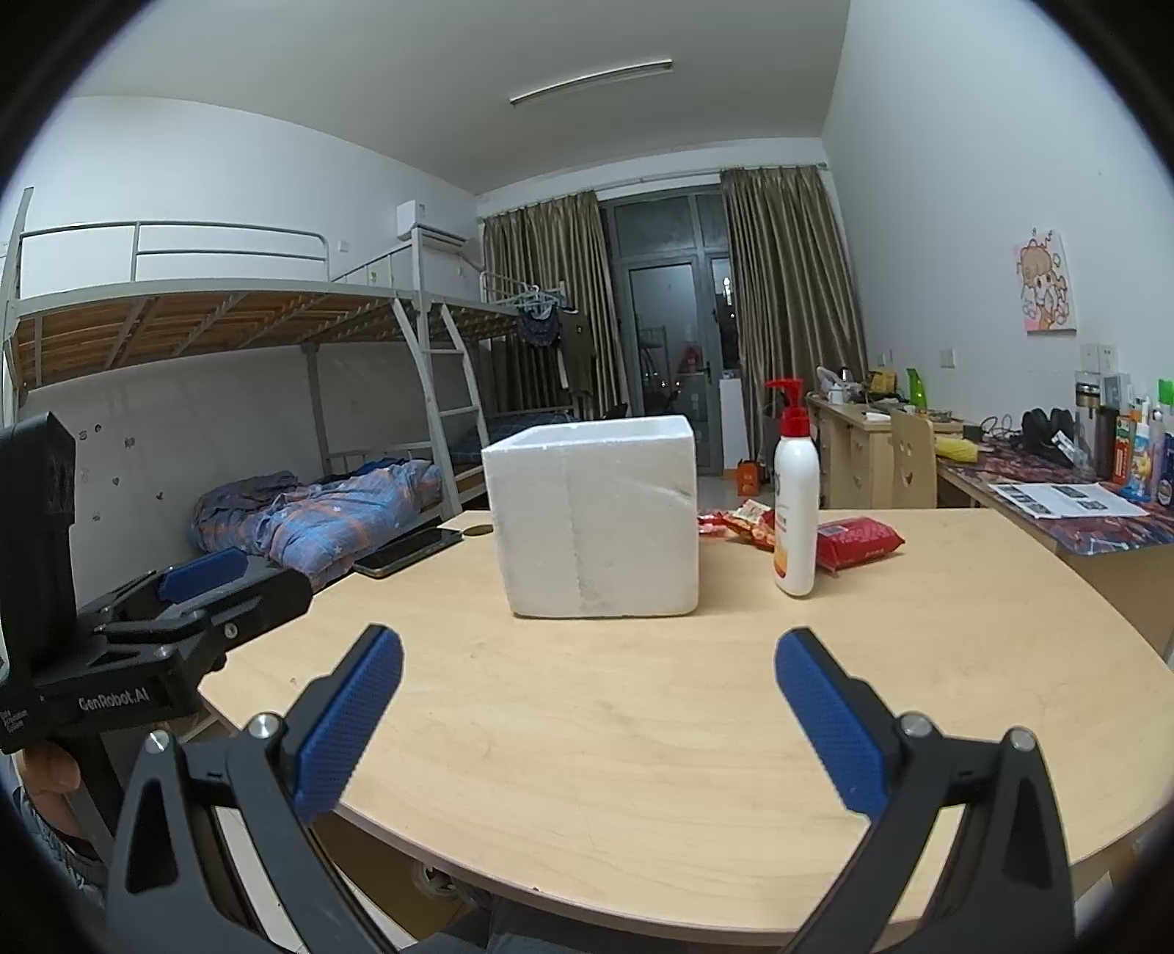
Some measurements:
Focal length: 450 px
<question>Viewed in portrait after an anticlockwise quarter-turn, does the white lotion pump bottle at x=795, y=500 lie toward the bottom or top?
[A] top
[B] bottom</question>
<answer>A</answer>
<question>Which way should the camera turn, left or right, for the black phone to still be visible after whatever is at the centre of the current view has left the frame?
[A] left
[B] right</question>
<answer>A</answer>
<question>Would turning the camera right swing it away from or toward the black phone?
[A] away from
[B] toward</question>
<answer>A</answer>
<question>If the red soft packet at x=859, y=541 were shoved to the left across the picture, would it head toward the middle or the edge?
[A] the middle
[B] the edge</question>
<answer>A</answer>
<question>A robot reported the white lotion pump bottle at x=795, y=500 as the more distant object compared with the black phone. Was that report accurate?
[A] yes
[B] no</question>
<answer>B</answer>
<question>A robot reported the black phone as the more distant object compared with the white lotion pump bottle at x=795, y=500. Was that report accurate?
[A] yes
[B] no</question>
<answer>A</answer>
